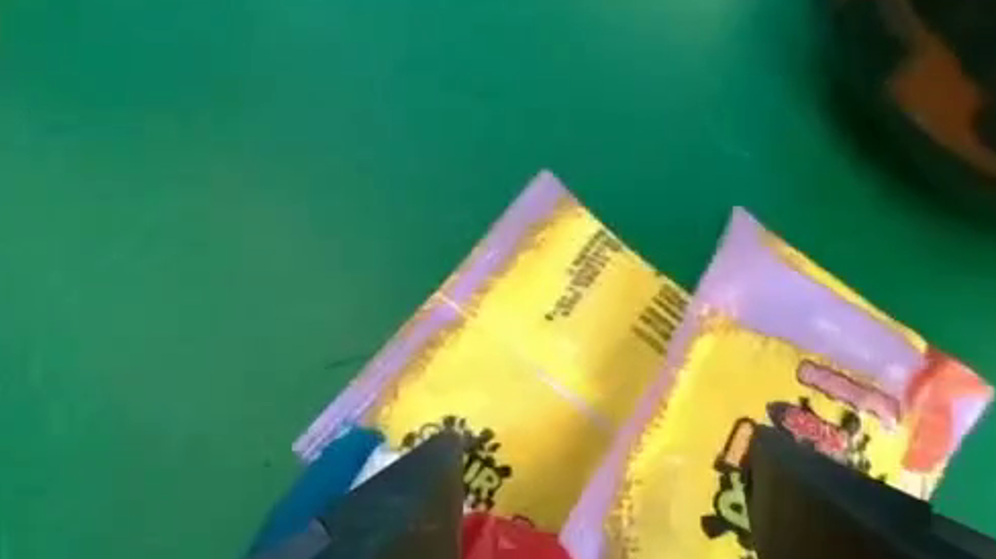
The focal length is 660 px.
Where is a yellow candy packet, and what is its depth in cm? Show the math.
Position in the image: (521, 362)
Edge pixels: (419, 309), (595, 465)
Size in the image = sqrt((595 - 419)**2 + (465 - 309)**2) = 235 px
Real size ~ 5.2 cm
Depth = focal length * real size / size in the image = 660 * 5.2 / 235 = 14.6 cm
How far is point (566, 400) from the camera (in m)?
0.142
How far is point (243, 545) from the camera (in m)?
0.142
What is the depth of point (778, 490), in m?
0.090
